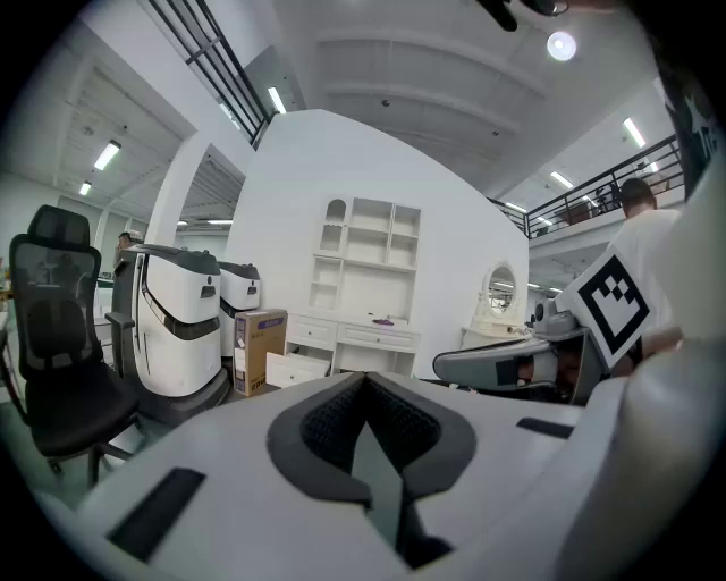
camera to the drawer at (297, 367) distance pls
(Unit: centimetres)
The camera is 93.1 centimetres from the drawer at (297, 367).
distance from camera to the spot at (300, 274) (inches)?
Roughly 69.1 inches from the viewpoint.
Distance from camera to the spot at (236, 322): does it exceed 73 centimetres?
Yes
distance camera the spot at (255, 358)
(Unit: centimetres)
Approximately 118.4 centimetres.
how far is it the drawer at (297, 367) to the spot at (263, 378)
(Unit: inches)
Best guess: 27.3 inches.
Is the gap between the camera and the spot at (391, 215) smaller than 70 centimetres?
No
